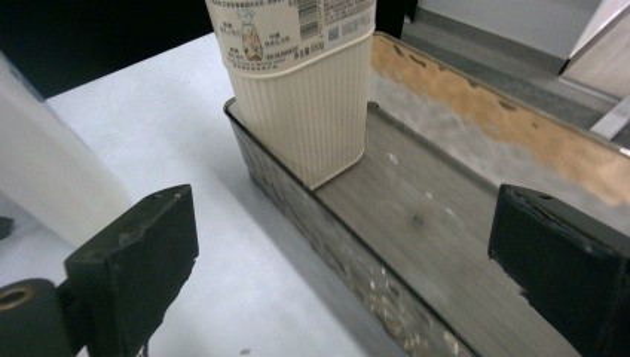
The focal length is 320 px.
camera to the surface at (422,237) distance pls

Close to 23.7 centimeters.

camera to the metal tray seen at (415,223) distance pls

Close to 24.4 centimeters.

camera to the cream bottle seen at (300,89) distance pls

Close to 18.8 centimeters.

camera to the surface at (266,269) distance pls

Close to 22.9 centimeters.

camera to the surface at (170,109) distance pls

Close to 35.3 centimeters.

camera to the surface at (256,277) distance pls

Close to 22.6 centimeters.

